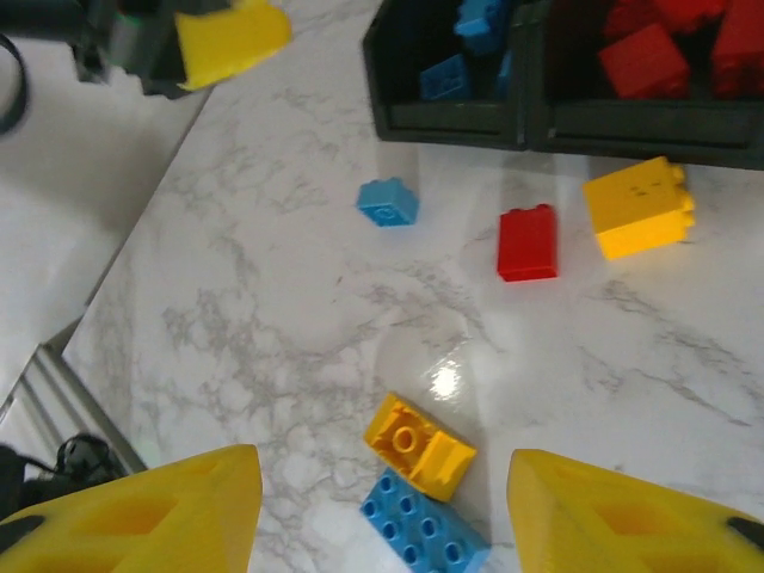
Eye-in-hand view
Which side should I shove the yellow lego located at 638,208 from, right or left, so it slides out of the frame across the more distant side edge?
Right.
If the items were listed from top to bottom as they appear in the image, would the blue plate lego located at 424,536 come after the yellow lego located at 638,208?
Yes.
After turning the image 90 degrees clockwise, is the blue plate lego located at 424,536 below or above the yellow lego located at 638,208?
Above.
